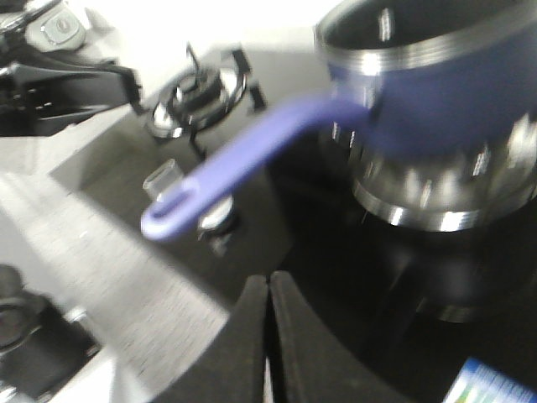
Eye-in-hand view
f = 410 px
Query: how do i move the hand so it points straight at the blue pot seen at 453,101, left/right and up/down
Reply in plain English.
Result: Depth aside, aligning with the blue pot seen at 453,101 needs a move of 118 mm to the right and 33 mm up.
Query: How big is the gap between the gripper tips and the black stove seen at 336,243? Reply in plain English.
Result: Measured from the fingertips, the black stove seen at 336,243 is 259 mm away.
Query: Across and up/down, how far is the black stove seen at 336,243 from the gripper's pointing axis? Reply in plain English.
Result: To line the gripper up with the black stove seen at 336,243 in its own frame, it should move 61 mm to the right and 102 mm down.
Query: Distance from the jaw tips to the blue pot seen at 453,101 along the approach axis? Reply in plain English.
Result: Along the gripper's pointing direction, the blue pot seen at 453,101 lies ahead of the fingertips by 167 mm.
